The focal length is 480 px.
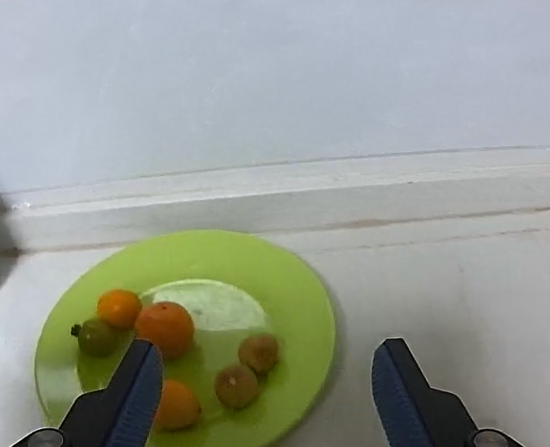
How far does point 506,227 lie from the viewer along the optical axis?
410 mm

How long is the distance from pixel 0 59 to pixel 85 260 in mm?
199

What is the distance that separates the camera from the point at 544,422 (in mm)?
258

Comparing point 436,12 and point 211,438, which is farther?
point 436,12

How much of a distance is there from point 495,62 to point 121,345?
368mm

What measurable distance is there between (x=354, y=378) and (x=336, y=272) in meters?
0.10

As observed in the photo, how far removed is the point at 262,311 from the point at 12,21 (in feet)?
0.99

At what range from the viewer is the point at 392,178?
0.41 m

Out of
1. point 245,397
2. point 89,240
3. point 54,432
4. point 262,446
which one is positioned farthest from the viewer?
point 89,240

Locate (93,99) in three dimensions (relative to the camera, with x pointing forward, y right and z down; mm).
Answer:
(362, -148, -101)

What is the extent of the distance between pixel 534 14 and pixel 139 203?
1.225 feet

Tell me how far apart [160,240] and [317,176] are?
0.477 feet

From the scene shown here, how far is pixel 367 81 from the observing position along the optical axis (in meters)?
0.36

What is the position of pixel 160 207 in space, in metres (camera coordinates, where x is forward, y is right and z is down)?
(0.415, -0.101, -0.014)

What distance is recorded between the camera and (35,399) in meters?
0.30

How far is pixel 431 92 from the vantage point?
1.203ft

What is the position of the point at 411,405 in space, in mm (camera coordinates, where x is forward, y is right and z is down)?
(88, 27, 36)

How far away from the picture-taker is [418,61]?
0.35 m

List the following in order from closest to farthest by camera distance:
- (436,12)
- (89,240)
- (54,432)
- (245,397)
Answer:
(54,432)
(245,397)
(436,12)
(89,240)

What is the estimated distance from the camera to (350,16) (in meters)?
0.33

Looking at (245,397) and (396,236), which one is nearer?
(245,397)

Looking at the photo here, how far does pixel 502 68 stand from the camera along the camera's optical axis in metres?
0.35

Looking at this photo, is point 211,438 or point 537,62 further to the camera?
point 537,62
